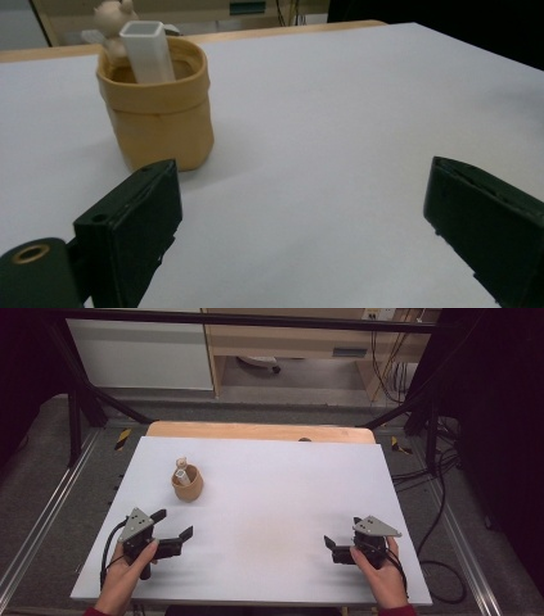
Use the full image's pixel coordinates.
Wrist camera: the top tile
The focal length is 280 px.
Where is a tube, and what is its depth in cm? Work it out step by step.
Pixel: (149, 52)
Endpoints: (128, 56), (167, 48)
Size in pixels = sqrt((167 - 128)^2 + (56 - 48)^2) = 40 px
True size ≈ 2.3 cm
Depth = focal length * true size / size in pixels = 280 * 2.3 / 40 = 16.1 cm
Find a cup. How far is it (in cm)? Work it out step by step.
Pixel: (157, 109)
Endpoints: (109, 118), (208, 97)
Size in pixels = sqrt((208 - 109)^2 + (118 - 97)^2) = 101 px
True size ≈ 6.2 cm
Depth = focal length * true size / size in pixels = 280 * 6.2 / 101 = 17.2 cm
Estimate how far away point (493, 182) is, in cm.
7.3
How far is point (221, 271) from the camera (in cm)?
15.6
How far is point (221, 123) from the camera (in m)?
0.264
